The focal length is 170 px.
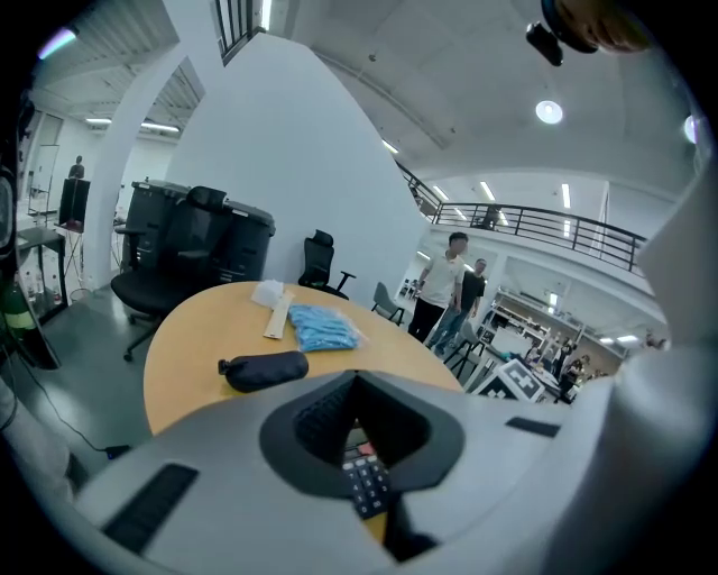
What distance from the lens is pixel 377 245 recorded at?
8.920ft

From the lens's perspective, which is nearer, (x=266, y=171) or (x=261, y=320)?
(x=261, y=320)

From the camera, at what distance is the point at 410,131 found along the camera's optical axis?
14.635 ft

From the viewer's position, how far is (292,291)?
0.781 metres

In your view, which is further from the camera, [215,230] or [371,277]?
[371,277]

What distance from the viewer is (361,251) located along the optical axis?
2.625 metres

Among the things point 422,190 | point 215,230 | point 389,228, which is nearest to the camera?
point 215,230

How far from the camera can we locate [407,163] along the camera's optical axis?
19.981ft

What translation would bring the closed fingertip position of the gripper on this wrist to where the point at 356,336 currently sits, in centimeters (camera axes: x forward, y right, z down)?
(43.6, -0.8, 11.3)

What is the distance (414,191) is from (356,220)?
10.531ft

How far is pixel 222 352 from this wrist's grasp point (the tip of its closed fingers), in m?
0.356

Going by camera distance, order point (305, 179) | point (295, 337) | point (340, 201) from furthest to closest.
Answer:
point (340, 201) > point (305, 179) > point (295, 337)

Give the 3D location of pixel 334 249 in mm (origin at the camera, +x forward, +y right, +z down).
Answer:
(2404, -307, -526)

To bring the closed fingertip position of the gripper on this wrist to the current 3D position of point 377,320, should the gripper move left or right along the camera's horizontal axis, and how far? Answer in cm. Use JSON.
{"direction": "right", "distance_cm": 10.9}

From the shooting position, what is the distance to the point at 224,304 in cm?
44.5

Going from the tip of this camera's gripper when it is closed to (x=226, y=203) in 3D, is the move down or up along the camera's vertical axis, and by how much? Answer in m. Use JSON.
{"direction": "up", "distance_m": 0.702}

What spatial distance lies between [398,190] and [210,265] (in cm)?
273.6

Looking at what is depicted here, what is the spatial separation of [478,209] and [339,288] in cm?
465.4

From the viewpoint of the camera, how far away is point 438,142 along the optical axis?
4.330 meters

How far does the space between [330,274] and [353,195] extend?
3.909 ft

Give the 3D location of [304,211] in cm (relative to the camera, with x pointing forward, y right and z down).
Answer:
(200.9, -65.6, -95.2)

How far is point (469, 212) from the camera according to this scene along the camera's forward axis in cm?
432.2

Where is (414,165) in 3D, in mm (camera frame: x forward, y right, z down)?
(5840, 2380, -4915)

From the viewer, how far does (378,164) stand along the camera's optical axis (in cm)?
219.4

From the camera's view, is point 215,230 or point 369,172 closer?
point 215,230

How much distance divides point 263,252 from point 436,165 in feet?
21.481

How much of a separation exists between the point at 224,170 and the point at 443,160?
6.355 metres
